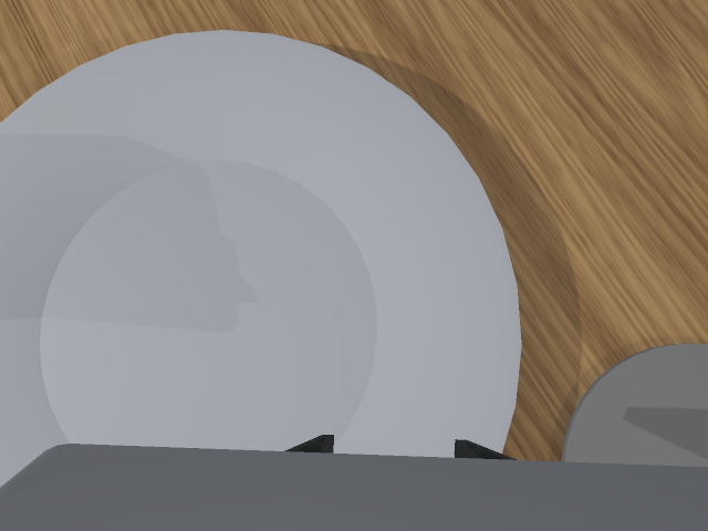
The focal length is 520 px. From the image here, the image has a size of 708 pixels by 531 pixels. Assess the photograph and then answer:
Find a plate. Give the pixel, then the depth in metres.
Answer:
(246,260), 0.213 metres

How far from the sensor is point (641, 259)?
7.93 inches

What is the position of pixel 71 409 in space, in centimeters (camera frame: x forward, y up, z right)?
(21.0, -5.8, -11.4)

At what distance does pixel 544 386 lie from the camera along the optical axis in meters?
0.20

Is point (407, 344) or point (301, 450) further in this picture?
point (407, 344)

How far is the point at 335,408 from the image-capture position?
0.654 ft

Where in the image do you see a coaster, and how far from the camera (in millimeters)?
(645,410), 189 millimeters

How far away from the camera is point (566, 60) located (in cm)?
21.8

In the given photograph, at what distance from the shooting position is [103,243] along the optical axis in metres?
0.22

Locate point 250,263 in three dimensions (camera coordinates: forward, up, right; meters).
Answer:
(0.212, 0.001, -0.042)

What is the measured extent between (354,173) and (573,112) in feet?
0.31

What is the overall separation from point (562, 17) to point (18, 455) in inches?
11.22

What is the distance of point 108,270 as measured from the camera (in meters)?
0.22

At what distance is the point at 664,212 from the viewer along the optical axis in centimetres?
20.3

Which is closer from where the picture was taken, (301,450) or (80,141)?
(301,450)

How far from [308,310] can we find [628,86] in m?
0.16

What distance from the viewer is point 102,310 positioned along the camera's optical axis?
21.5cm

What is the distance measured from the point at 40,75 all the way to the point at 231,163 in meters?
0.11

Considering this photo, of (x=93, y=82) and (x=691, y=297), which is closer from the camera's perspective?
(x=691, y=297)
